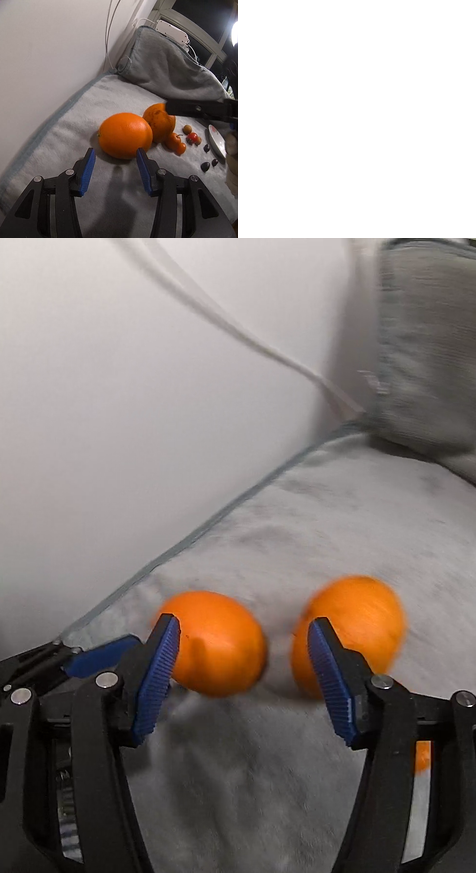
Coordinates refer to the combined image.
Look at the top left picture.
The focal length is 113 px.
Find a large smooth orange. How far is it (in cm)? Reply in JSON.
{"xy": [125, 135], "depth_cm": 12.8}
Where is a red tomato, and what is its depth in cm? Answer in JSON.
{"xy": [192, 137], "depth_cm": 24.5}
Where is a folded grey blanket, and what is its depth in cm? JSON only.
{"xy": [169, 67], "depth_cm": 32.1}
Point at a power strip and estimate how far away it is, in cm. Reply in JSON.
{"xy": [172, 33], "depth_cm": 26.8}
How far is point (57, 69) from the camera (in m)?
0.13
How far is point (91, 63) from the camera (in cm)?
23.0
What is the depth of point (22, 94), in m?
0.09
